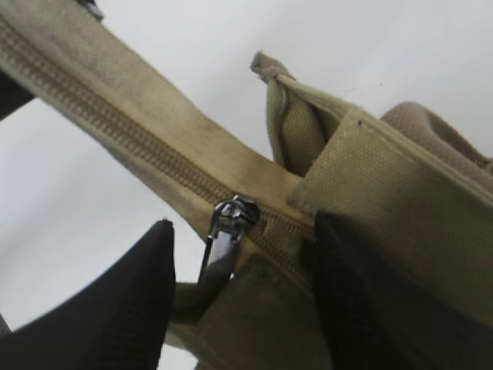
shift to point the fingers at the zipper at x=115, y=127	Left: 3.4 centimetres and up: 4.2 centimetres
L/R of the yellow bag at x=400, y=208 w.r.t. gripper	Right
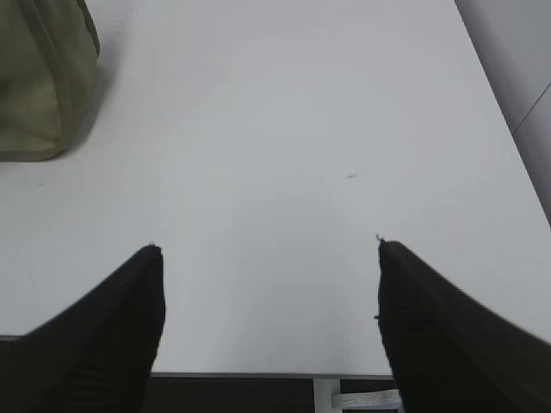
shift to point the fingers at the bag at x=39, y=77	Left: 20.4 centimetres and up: 0.8 centimetres
